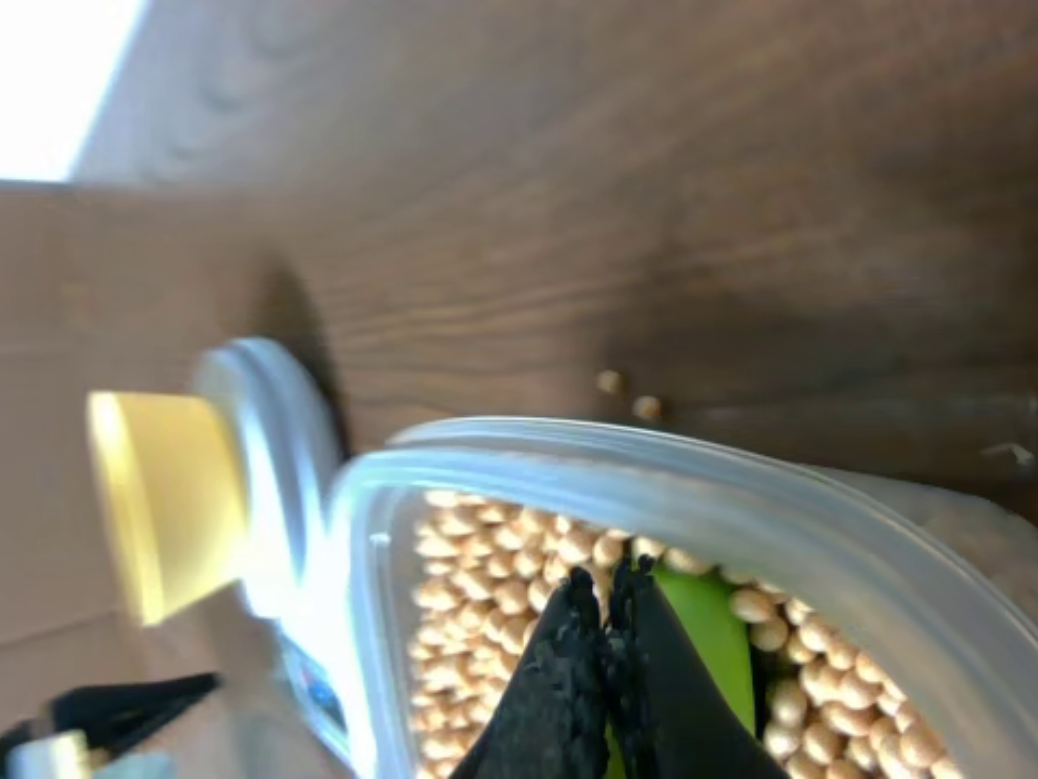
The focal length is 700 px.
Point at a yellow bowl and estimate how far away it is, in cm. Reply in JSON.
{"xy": [167, 466], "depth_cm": 31.4}
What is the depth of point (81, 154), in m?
0.78
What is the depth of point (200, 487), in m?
0.32
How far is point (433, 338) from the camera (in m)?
0.26
